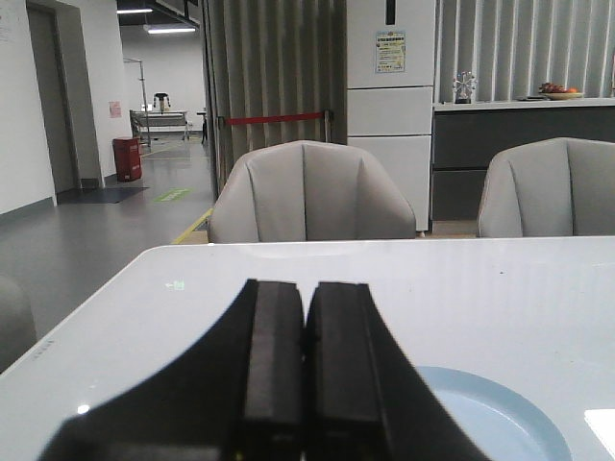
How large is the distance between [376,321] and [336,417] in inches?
1.19

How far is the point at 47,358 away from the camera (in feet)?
1.728

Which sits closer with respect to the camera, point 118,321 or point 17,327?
point 118,321

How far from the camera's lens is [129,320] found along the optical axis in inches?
24.19

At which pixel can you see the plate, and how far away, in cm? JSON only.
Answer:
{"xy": [509, 423], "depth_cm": 40.6}

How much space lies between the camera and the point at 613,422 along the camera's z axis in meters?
0.402

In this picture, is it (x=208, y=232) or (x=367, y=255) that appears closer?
(x=367, y=255)

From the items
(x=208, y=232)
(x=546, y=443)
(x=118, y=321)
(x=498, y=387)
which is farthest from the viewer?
(x=208, y=232)

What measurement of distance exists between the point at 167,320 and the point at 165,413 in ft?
1.901

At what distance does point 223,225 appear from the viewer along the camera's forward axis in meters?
1.071

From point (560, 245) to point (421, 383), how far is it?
0.897 m

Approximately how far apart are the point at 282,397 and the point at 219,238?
1.001 meters

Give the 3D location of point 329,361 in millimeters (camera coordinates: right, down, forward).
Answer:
(4, 27, 83)

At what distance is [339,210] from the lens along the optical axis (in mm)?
1182

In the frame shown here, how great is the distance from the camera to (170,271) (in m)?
0.788

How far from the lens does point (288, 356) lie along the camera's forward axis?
0.284ft

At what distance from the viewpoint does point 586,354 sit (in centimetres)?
50.5

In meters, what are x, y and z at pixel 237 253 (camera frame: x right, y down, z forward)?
(-0.130, 0.081, 0.867)
